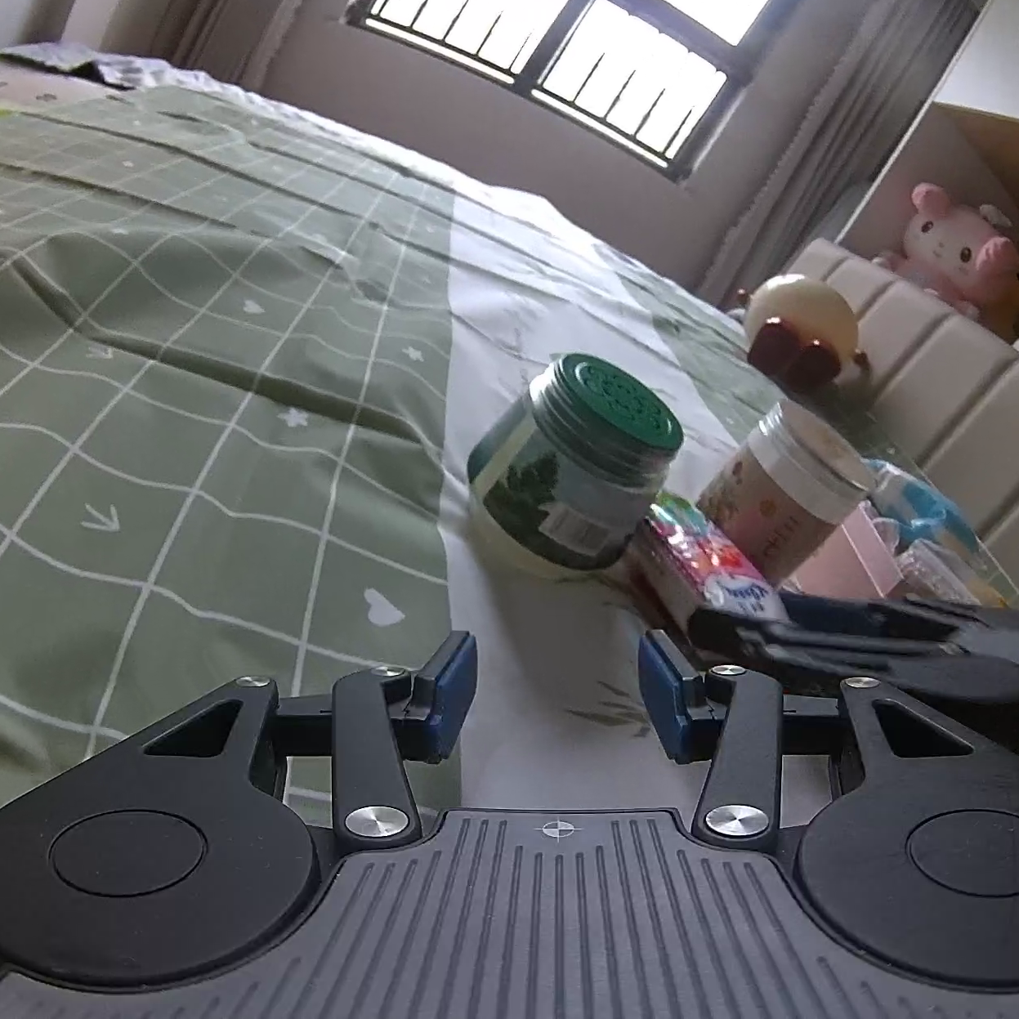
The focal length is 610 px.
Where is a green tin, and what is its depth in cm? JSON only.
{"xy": [574, 463], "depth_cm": 24.2}
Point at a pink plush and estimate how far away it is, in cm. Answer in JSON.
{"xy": [955, 256], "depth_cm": 116.3}
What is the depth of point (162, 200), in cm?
33.1
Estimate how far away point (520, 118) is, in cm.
177.8
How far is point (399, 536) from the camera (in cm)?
22.9
